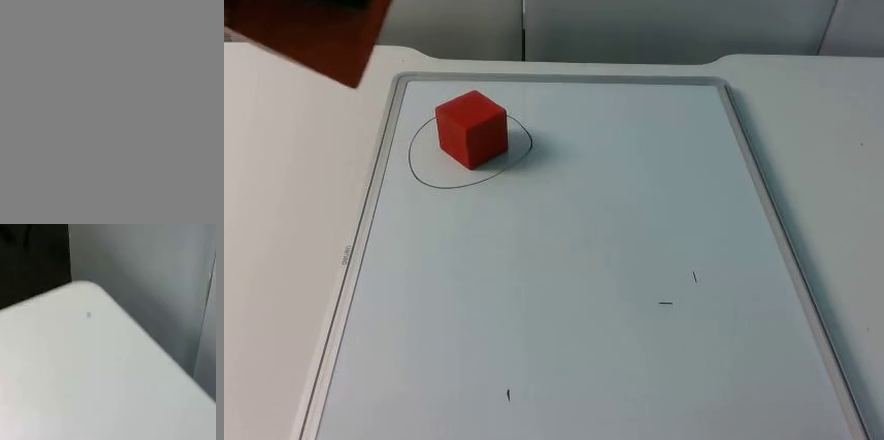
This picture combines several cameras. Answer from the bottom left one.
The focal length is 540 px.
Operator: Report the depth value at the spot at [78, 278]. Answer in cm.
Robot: 117.7cm
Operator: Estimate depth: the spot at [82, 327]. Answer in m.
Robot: 0.898m
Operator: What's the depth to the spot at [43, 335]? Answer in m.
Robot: 0.880m
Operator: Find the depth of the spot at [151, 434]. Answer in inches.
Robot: 29.3in
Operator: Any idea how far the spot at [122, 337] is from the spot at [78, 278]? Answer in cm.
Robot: 32.7cm
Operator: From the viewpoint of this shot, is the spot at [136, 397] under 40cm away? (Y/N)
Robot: N
